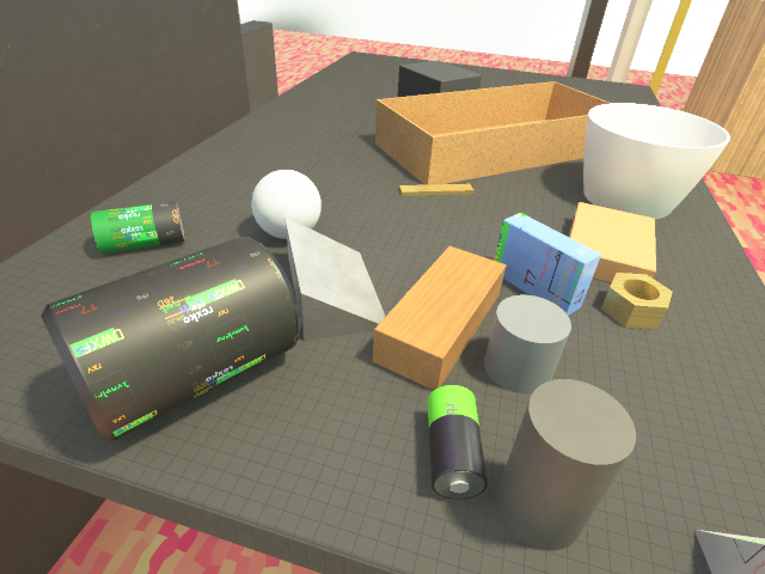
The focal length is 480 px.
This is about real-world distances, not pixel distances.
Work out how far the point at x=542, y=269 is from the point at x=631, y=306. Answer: 2.5 inches
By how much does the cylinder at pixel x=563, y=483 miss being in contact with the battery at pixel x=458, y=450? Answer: 0.3 inches
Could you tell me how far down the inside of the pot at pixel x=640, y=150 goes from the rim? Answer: 2.9 inches
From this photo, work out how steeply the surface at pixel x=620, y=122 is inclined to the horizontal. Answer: 80 deg
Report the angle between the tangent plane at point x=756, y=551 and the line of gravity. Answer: 0 deg
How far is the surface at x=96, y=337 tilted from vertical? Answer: 59 deg
